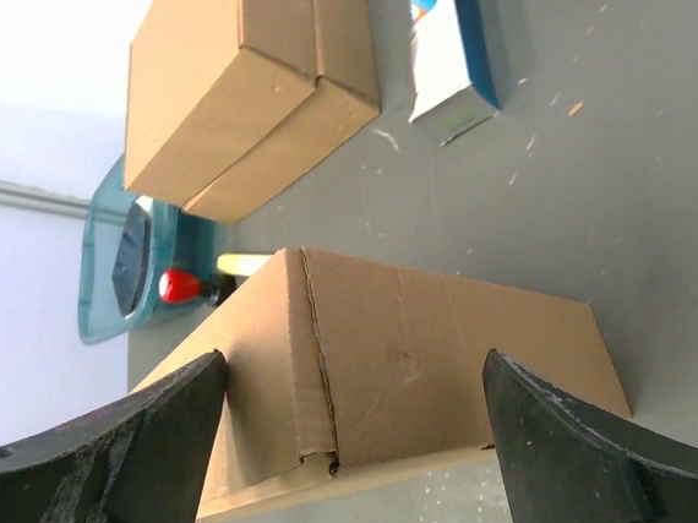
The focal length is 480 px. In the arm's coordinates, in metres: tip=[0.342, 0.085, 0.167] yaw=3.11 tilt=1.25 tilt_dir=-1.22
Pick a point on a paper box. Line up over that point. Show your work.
Paper box: at (451, 70)
Spot straight below the gripper: (356, 363)
Offset right in the picture ≈ -0.041 m, ignoring height (the point only appears right of the landing spot because of the viewpoint)
Offset up in the picture ≈ 0.182 m
Picture right, in the arm's axes = (cos(yaw), sin(yaw)) = (cos(3.11), sin(3.11)) = (-1.000, 0.032)
Picture up, in the arm's axes = (-sin(yaw), cos(yaw)) = (-0.032, -1.000)
Move = offset right · picture right + offset up · picture up = -0.041 · (-1.000, 0.032) + 0.182 · (-0.032, -1.000) = (0.035, -0.183) m
Goal = tip + move = (0.342, 0.085) + (0.035, -0.183) = (0.377, -0.098) m
Distance to move = √(0.035² + (-0.183)²) = 0.186 m
Already lined up (within 0.02 m)? 0.186 ≥ 0.02, so no
